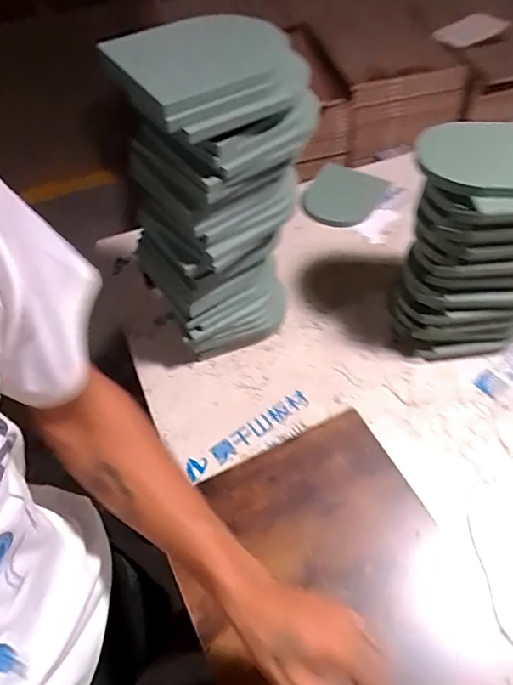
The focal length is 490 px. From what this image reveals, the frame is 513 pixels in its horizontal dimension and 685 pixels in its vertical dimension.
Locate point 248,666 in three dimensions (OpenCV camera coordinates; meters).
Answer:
(-0.009, 0.356, 0.538)

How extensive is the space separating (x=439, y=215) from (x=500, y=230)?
0.242 ft

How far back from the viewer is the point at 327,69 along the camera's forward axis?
1.218 metres

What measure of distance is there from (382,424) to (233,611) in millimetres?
384

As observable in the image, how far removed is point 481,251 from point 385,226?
0.340m

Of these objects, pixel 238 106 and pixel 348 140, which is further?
pixel 348 140

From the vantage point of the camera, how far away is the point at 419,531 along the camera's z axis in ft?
2.004

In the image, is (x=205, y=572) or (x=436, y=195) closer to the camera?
(x=205, y=572)

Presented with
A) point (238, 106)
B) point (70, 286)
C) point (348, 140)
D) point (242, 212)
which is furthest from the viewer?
point (348, 140)

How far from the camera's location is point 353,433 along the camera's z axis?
27.50 inches

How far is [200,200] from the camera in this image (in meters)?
0.520

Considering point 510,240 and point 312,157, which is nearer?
point 510,240

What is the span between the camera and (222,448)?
2.276 ft

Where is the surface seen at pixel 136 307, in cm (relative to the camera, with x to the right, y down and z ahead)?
(-22.6, -6.6, 92.3)

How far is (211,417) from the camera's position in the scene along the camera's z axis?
0.723m

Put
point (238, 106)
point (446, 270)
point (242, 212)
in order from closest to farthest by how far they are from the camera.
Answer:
1. point (238, 106)
2. point (242, 212)
3. point (446, 270)

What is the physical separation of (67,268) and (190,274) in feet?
0.746

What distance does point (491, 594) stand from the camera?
0.575 meters

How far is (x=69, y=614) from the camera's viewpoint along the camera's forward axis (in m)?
0.401

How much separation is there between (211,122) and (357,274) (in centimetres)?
48.1

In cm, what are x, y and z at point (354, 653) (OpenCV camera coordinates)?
(7.6, 24.2, 38.2)

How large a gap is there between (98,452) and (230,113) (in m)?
0.332

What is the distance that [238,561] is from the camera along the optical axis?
417 millimetres
